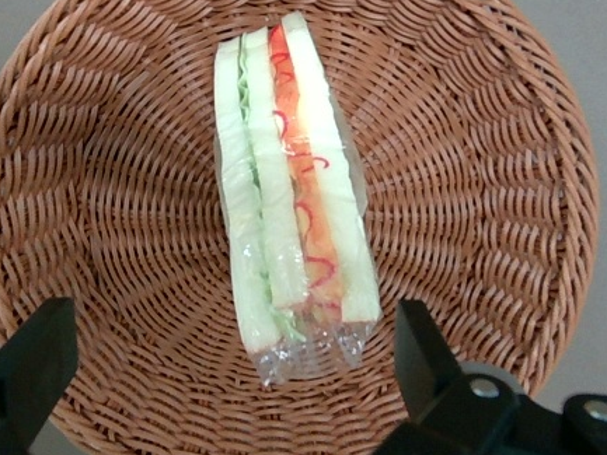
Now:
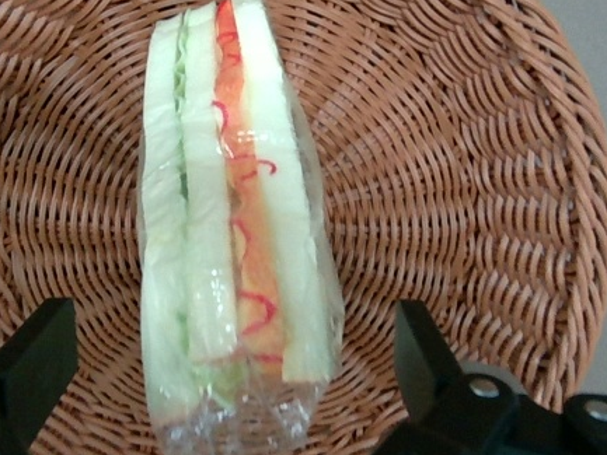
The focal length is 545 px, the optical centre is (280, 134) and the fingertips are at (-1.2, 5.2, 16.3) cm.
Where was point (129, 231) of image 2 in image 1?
[192, 218]
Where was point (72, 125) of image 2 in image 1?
[144, 129]
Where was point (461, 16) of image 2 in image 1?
[471, 39]
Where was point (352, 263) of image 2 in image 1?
[379, 244]
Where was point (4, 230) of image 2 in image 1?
[85, 217]
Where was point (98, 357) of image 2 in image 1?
[163, 325]
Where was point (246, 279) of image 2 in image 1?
[311, 247]
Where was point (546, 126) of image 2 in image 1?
[540, 129]
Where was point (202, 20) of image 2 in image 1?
[258, 43]
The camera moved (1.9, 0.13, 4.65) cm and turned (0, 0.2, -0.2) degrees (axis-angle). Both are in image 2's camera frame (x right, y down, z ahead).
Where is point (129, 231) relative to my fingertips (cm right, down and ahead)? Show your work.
Same point in image 1: (192, 218)
Lens distortion: small
Corrected for the turn = (192, 218) rotated by (0, -0.2, 0.2) degrees = (190, 218)
Parallax in x = 190 − 129 = 61 px
Pixels from centre = 190 − 280 = -90 px
Depth = (focal length × move right − pixels from centre × move ahead) / parallax = (545 × 1.9 − (-90) × 4.65) / 61 = (1035.5 − (-418.5)) / 61 = 1454 / 61 = 23.8 cm
Right of the camera = (x − centre x) × depth / focal length = (129 − 280) × 23.8 / 545 = -6.6 cm
Down from the camera = (y − centre y) × depth / focal length = (231 − 134) × 23.8 / 545 = 4.2 cm
From the fingertips = (right, down, depth) − fingertips = (-6.6, 4.2, 23.8) − (-1.2, 5.2, 16.3) = (-5.4, -1.0, 7.5) cm
Between the fingers? no
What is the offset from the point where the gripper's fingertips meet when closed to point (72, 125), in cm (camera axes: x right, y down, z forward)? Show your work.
Same point in image 1: (144, 129)
Lens distortion: small
Corrected for the turn = (144, 129) rotated by (0, -0.2, 0.2) degrees = (142, 129)
Parallax in x = 142 − 72 = 70 px
Pixels from centre = 142 − 280 = -138 px
Depth = (focal length × move right − pixels from centre × move ahead) / parallax = (545 × 1.9 − (-138) × 4.65) / 70 = (1035.5 − (-641.7)) / 70 = 1677.2 / 70 = 24.0 cm
Right of the camera = (x − centre x) × depth / focal length = (72 − 280) × 24.0 / 545 = -9.2 cm
Down from the camera = (y − centre y) × depth / focal length = (125 − 134) × 24.0 / 545 = -0.4 cm
From the fingertips = (right, down, depth) − fingertips = (-9.2, -0.4, 24.0) − (-1.2, 5.2, 16.3) = (-8.0, -5.6, 7.7) cm
Between the fingers? no
